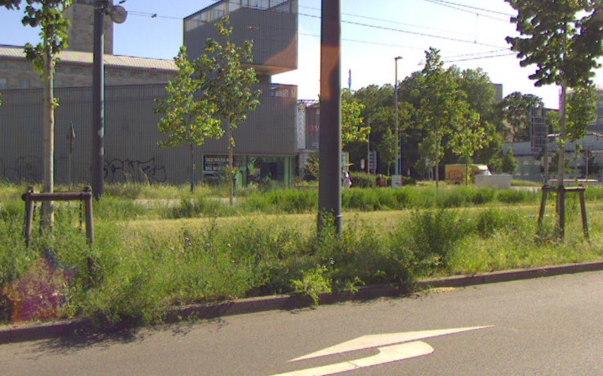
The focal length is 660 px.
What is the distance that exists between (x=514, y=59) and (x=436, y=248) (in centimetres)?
521

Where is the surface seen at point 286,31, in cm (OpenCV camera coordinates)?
(-117, -1074, 4663)

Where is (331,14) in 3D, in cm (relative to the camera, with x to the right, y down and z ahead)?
(45, -265, 1050)

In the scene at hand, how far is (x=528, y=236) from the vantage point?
12145mm

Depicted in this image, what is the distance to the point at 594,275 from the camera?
31.1 ft

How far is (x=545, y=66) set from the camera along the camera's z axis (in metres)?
13.3

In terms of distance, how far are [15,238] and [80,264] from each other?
0.87m

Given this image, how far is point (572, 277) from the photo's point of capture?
30.5 feet

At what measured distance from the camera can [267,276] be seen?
7.16 meters

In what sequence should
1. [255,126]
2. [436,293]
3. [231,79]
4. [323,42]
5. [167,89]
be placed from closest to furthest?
[436,293] → [323,42] → [231,79] → [167,89] → [255,126]

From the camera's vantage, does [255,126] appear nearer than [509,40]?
No

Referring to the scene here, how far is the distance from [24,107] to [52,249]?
109 ft

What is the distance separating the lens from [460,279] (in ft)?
28.4

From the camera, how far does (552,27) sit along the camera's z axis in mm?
12734

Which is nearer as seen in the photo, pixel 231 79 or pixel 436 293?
pixel 436 293

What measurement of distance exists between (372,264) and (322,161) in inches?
107

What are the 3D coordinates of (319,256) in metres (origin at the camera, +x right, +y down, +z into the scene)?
(0.22, 0.90, 9.19)

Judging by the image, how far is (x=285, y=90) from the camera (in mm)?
46554

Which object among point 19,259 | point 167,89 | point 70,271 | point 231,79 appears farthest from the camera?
point 167,89

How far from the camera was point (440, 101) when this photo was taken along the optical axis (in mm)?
27388

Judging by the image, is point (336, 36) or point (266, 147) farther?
point (266, 147)

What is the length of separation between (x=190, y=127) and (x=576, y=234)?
27.1 metres

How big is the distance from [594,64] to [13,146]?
1256 inches
